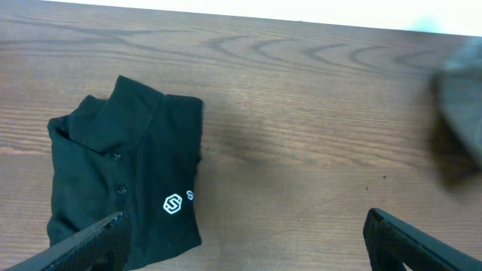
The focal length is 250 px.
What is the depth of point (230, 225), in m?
0.323
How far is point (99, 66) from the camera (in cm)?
43.6
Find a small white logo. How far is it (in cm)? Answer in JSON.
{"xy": [173, 200], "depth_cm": 29.5}
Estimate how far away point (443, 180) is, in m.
0.385
